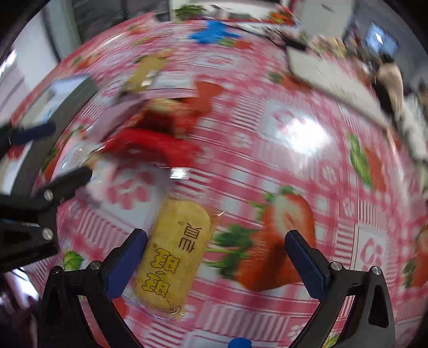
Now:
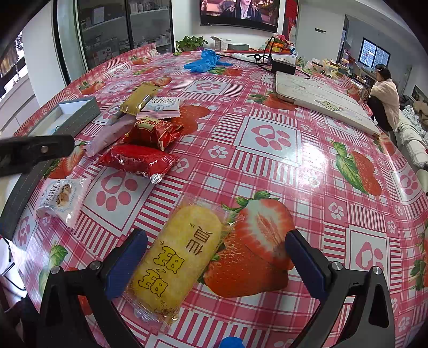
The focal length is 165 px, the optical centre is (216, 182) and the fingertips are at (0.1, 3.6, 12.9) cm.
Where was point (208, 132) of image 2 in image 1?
[227, 115]
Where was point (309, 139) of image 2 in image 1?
[326, 129]
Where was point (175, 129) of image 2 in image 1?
[190, 111]
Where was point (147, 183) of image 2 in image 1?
[166, 176]
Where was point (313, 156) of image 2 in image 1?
[330, 148]
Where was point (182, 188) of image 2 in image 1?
[206, 182]
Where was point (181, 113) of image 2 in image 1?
[194, 91]
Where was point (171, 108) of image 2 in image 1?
[182, 85]
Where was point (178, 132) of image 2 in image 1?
[193, 115]
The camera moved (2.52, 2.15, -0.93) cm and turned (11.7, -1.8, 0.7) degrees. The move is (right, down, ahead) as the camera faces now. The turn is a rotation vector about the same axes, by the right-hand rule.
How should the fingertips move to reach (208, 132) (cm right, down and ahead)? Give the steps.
In image 1: (227, 115)
Lens distortion: small
With the camera's turn undone = (227, 115) rotated by (-11.7, 1.8, -0.7) degrees = (231, 151)
Shift in x = 231 − 208 = 23 px
Pixels from centre = 231 − 216 = 15 px
Depth = (focal length × move right − pixels from centre × move ahead) / shift = (165 × 2.52 − 15 × (-0.93)) / 23 = (415.8 − (-13.95)) / 23 = 429.75 / 23 = 18.7 cm
Right of the camera ≈ -0.9 cm
Down from the camera ≈ -5.9 cm
From the fingertips = (right, down, depth) − fingertips = (-0.9, -5.9, 18.7) − (0.1, 3.6, 12.9) = (-1.0, -9.5, 5.8) cm
Would closing now pinch that exact spot? no
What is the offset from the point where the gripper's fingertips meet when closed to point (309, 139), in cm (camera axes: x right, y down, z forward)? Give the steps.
In image 1: (326, 129)
Lens distortion: too large to triangulate
Depth by eye ≈ 18.0 cm
Right of the camera ≈ 11.8 cm
Down from the camera ≈ -5.4 cm
From the fingertips = (right, down, depth) − fingertips = (11.8, -5.4, 18.0) − (0.1, 3.6, 12.9) = (11.7, -9.0, 5.1) cm
Would closing now pinch that exact spot? no
